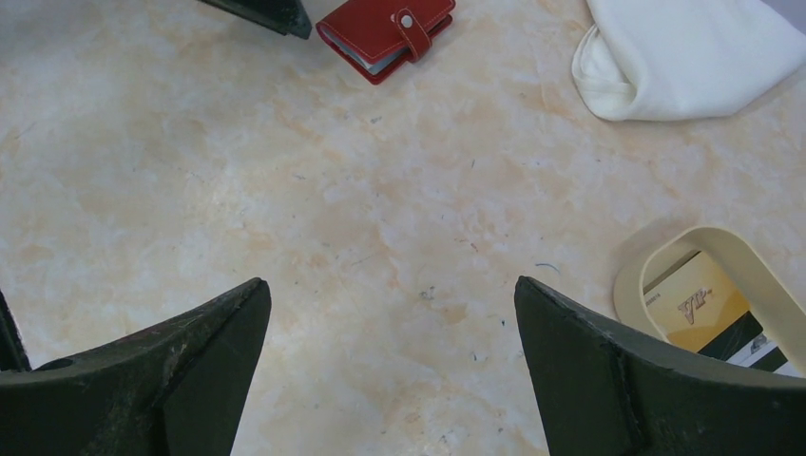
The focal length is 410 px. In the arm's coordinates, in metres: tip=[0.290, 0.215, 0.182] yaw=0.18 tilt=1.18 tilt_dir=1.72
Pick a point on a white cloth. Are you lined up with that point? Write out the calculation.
White cloth: at (679, 59)
Going straight down, the gripper lands at: (378, 325)
Offset right in the image ≈ 0.260 m
Offset up in the image ≈ 0.227 m
Image right, in the arm's axes = (cos(yaw), sin(yaw)) = (cos(0.18), sin(0.18)) = (0.984, 0.179)
Image up, in the arm's axes = (-sin(yaw), cos(yaw)) = (-0.179, 0.984)
Move = offset right · image right + offset up · image up = 0.260 · (0.984, 0.179) + 0.227 · (-0.179, 0.984) = (0.215, 0.270) m
Target = tip + move = (0.290, 0.215) + (0.215, 0.270) = (0.505, 0.485) m
Length of the move = √(0.215² + 0.270²) = 0.345 m
Lined up (within 0.02 m)? 0.345 ≥ 0.02, so no
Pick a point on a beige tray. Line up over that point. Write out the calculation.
Beige tray: at (777, 311)
Going straight down, the gripper lands at: (378, 325)
Offset right in the image ≈ 0.294 m
Offset up in the image ≈ 0.008 m
Image right, in the arm's axes = (cos(yaw), sin(yaw)) = (cos(0.18), sin(0.18)) = (0.984, 0.179)
Image up, in the arm's axes = (-sin(yaw), cos(yaw)) = (-0.179, 0.984)
Move = offset right · image right + offset up · image up = 0.294 · (0.984, 0.179) + 0.008 · (-0.179, 0.984) = (0.288, 0.060) m
Target = tip + move = (0.290, 0.215) + (0.288, 0.060) = (0.578, 0.275) m
Length of the move = √(0.288² + 0.060²) = 0.294 m
Lined up to begin with (within 0.02 m)? 0.294 ≥ 0.02, so no
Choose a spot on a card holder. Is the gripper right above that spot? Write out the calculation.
Card holder: at (378, 32)
Going straight down, the gripper lands at: (378, 325)
Offset right in the image ≈ -0.005 m
Offset up in the image ≈ 0.238 m
Image right, in the arm's axes = (cos(yaw), sin(yaw)) = (cos(0.18), sin(0.18)) = (0.984, 0.179)
Image up, in the arm's axes = (-sin(yaw), cos(yaw)) = (-0.179, 0.984)
Move = offset right · image right + offset up · image up = -0.005 · (0.984, 0.179) + 0.238 · (-0.179, 0.984) = (-0.048, 0.233) m
Target = tip + move = (0.290, 0.215) + (-0.048, 0.233) = (0.242, 0.448) m
Length of the move = √((-0.048)² + 0.233²) = 0.238 m
Lined up (within 0.02 m)? 0.238 ≥ 0.02, so no
